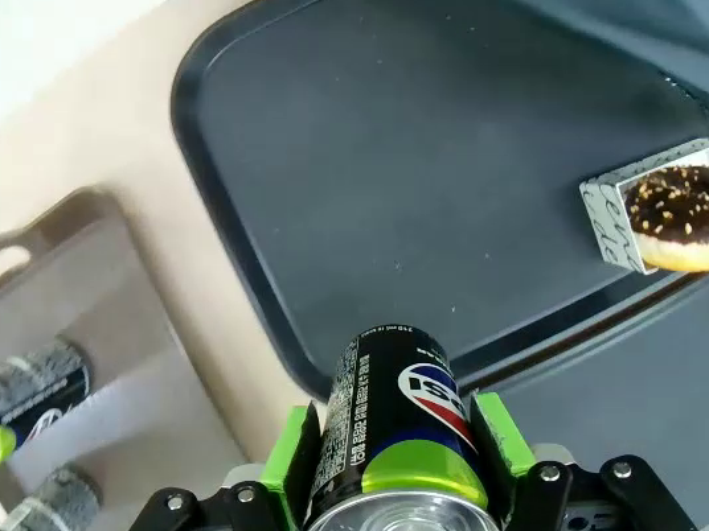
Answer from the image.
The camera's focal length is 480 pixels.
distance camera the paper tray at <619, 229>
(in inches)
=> roughly 9.3 in
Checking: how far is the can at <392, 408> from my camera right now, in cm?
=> roughly 12.3 cm
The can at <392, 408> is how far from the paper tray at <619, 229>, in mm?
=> roughly 188 mm
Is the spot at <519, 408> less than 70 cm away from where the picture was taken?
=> yes
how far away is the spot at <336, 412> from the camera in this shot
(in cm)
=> roughly 13.6 cm
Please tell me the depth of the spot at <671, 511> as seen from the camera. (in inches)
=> roughly 2.9 in
